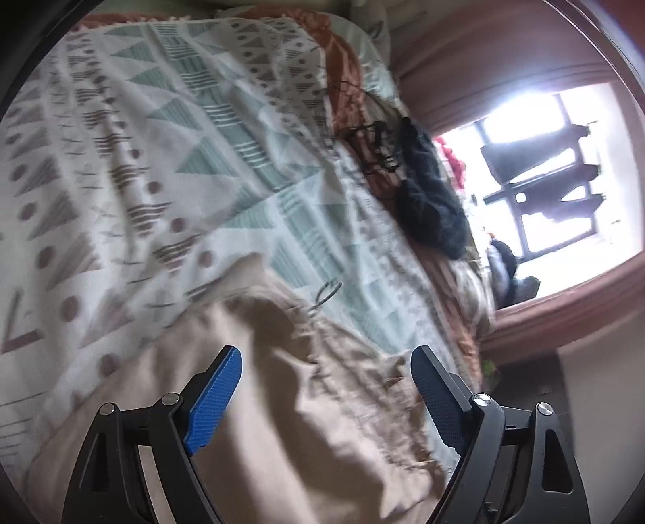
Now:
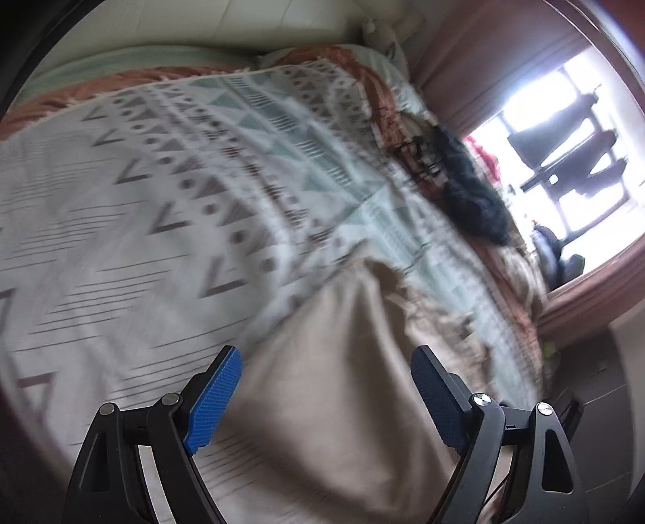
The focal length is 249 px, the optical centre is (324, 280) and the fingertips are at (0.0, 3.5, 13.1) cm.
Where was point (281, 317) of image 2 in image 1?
[82, 396]
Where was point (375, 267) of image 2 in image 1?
[255, 307]
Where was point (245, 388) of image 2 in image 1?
out of view
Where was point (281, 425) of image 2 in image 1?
out of view
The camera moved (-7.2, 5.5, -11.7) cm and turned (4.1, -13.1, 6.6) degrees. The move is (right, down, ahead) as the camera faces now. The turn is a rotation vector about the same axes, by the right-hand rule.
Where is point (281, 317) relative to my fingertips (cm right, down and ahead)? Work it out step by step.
Same point in image 1: (82, 396)
Lens distortion: too large to triangulate
Depth ≈ 22.0 cm
Right of the camera = (x - centre x) * depth / focal length = (281 - 324) * 22.0 / 249 = -3.8 cm
Down from the camera = (y - centre y) * depth / focal length = (317 - 280) * 22.0 / 249 = 3.3 cm
Offset = (right, down, depth) - fingertips = (-3.8, 3.3, 22.0) - (0.0, 3.5, 13.1) = (-3.8, -0.2, 8.9) cm
Between the fingers? no
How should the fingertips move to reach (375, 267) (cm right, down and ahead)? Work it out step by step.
Same point in image 1: (255, 307)
Lens distortion: small
Without the rotation = (255, 307) rotated by (-4.1, 13.1, -6.6) degrees = (318, 328)
Shift in y = 328 - 267 = 61 px
Pixels from centre = 328 - 280 = 48 px
Depth = (focal length * move down - pixels from centre * move ahead) / shift = (249 * 5.5 - 48 * (-11.7)) / 61 = (1369.5 - (-561.6)) / 61 = 1931.1 / 61 = 31.7 cm
Right of the camera ≈ 6.7 cm
Down from the camera ≈ -1.7 cm
Offset = (right, down, depth) - fingertips = (6.7, -1.7, 31.7) - (0.0, 3.5, 13.1) = (6.7, -5.2, 18.6) cm
Between the fingers? no
